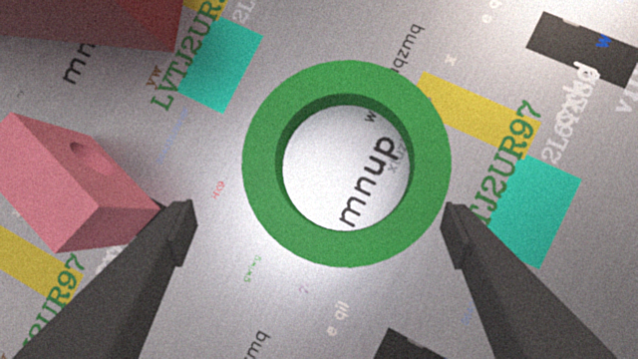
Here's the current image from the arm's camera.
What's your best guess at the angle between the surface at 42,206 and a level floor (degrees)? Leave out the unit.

0

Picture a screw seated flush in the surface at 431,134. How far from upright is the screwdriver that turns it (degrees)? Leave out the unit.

0

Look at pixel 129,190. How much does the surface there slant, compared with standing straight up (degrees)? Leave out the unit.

0

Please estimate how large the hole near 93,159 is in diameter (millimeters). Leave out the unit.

29

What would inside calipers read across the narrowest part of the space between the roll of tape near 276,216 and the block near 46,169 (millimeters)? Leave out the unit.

62

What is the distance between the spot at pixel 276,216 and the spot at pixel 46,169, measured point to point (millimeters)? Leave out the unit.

116

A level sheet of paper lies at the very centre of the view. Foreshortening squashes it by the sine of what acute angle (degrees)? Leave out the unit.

82

